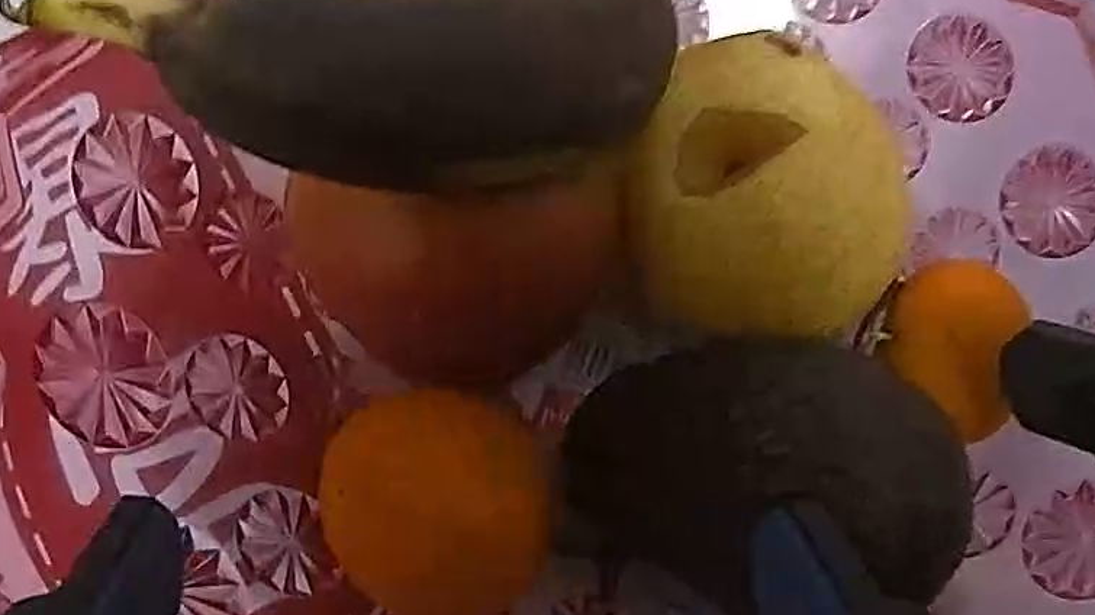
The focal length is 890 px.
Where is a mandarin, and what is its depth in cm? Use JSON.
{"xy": [435, 508], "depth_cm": 14.6}
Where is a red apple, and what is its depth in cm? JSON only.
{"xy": [450, 269], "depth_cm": 15.8}
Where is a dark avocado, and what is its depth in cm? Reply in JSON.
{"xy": [769, 457], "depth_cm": 14.4}
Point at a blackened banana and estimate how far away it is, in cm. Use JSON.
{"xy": [421, 73], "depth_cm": 12.1}
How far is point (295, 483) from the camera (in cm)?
19.3
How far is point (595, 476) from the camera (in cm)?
16.6
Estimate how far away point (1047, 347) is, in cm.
11.8
